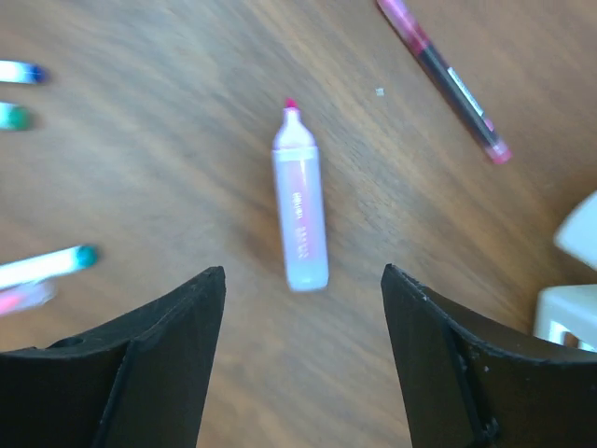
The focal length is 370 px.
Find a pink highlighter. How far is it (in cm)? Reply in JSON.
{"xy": [295, 154], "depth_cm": 19.0}
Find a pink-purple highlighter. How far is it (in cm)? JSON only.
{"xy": [403, 21], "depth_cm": 19.1}
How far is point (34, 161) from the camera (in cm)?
19.9
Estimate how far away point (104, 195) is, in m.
0.205
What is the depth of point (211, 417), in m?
0.239
